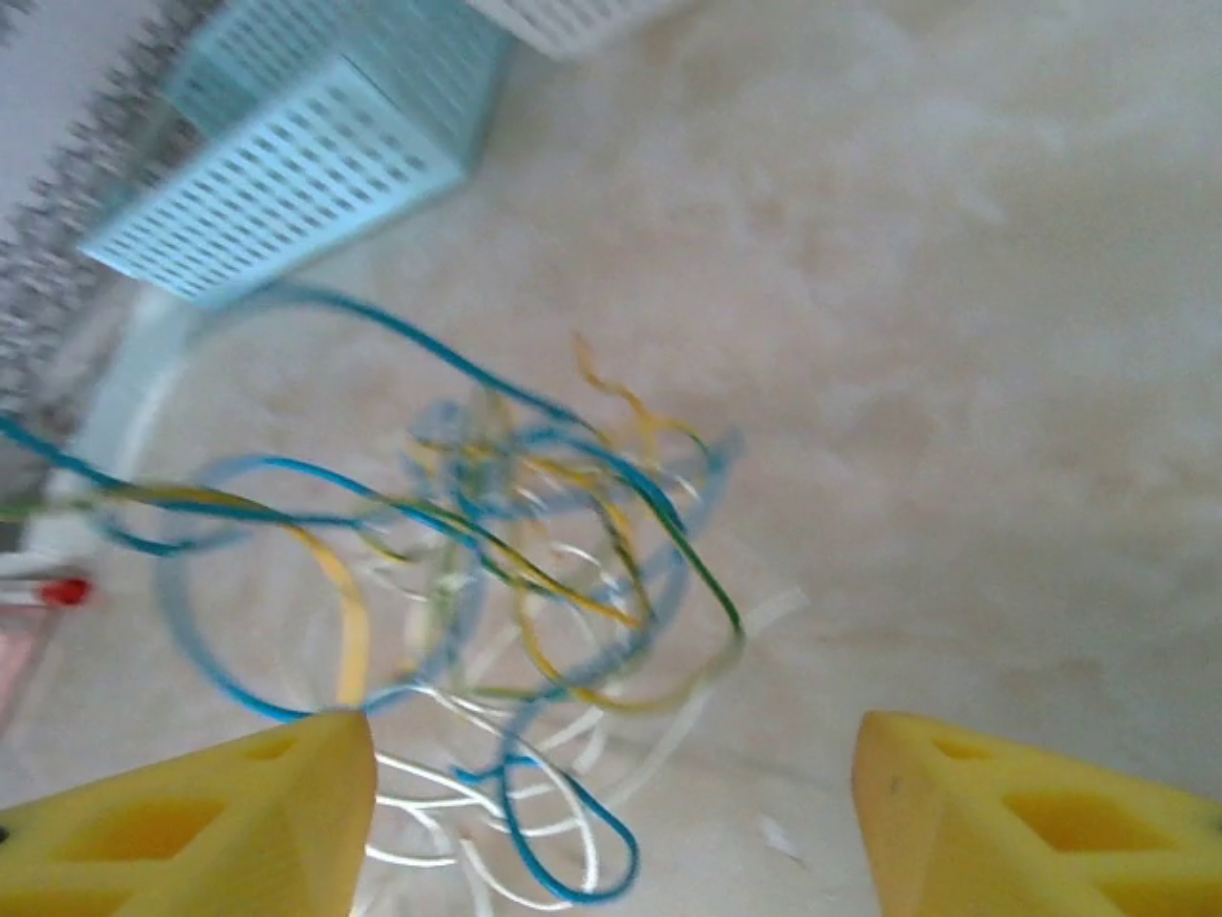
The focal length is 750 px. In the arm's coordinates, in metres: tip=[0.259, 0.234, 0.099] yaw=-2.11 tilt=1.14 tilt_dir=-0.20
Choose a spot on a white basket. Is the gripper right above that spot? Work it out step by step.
White basket: at (562, 29)
Where the gripper would land: (862, 826)
Gap right in the image ~ -0.064 m
Gap up in the image ~ 0.336 m
Image right, in the arm's axes = (cos(yaw), sin(yaw)) = (cos(-2.11), sin(-2.11)) = (-0.513, -0.858)
Image up, in the arm's axes = (-sin(yaw), cos(yaw)) = (0.858, -0.513)
Move = gap right * image right + gap up * image up = -0.064 * (-0.513, -0.858) + 0.336 * (0.858, -0.513) = (0.321, -0.117) m
Goal = tip + move = (0.259, 0.234) + (0.321, -0.117) = (0.580, 0.117) m
Distance to move = sqrt(0.321**2 + (-0.117)**2) = 0.342 m
Lined up (within 0.02 m)? 0.342 >= 0.02, so no
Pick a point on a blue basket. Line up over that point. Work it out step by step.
Blue basket: at (329, 115)
Where the gripper would land: (862, 826)
Gap right in the image ~ -0.166 m
Gap up in the image ~ 0.306 m
Image right, in the arm's axes = (cos(yaw), sin(yaw)) = (cos(-2.11), sin(-2.11)) = (-0.513, -0.858)
Image up, in the arm's axes = (-sin(yaw), cos(yaw)) = (0.858, -0.513)
Move = gap right * image right + gap up * image up = -0.166 * (-0.513, -0.858) + 0.306 * (0.858, -0.513) = (0.348, -0.015) m
Goal = tip + move = (0.259, 0.234) + (0.348, -0.015) = (0.607, 0.219) m
Distance to move = sqrt(0.348**2 + (-0.015)**2) = 0.348 m
Lined up before moving (within 0.02 m)? 0.348 >= 0.02, so no
